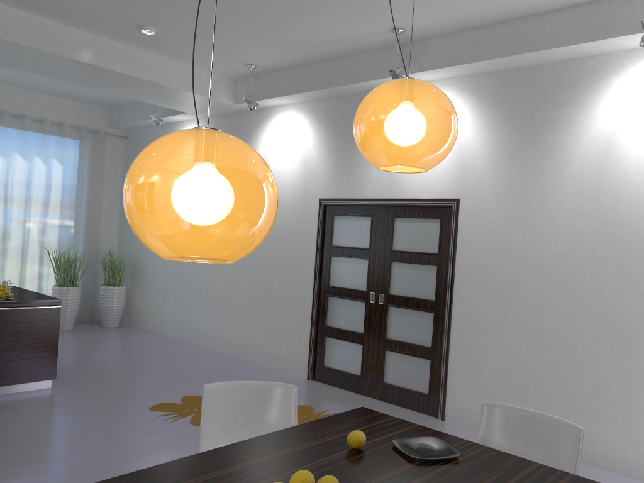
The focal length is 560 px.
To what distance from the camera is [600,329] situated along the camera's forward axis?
4299 mm

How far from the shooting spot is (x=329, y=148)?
6272 mm

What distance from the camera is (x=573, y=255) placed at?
445cm

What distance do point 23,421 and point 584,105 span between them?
5.11 m

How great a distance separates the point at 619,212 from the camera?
13.9 ft

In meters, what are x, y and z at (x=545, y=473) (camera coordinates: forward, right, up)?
(2.08, 0.83, -0.87)

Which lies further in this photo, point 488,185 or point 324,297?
point 324,297

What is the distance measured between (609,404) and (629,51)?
8.80 feet

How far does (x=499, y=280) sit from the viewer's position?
4.86m

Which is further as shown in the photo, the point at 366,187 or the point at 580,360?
the point at 366,187

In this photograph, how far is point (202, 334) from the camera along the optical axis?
25.3 feet

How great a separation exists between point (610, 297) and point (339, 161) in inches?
121

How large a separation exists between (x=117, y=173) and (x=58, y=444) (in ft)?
20.1

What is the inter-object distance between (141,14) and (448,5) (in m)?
2.69

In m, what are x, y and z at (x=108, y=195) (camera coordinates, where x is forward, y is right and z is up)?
(9.26, -3.55, 0.77)

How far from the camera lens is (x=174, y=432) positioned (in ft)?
14.4

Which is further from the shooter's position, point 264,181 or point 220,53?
point 220,53

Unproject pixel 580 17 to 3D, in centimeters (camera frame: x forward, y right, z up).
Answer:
(421, 195, 169)

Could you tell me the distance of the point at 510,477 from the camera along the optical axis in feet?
6.64

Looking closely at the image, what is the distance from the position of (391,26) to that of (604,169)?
2136 millimetres

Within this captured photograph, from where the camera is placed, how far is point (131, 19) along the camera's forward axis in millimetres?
5147

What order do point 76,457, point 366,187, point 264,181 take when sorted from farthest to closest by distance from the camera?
point 366,187, point 76,457, point 264,181

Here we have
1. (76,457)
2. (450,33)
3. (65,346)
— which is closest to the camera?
(76,457)
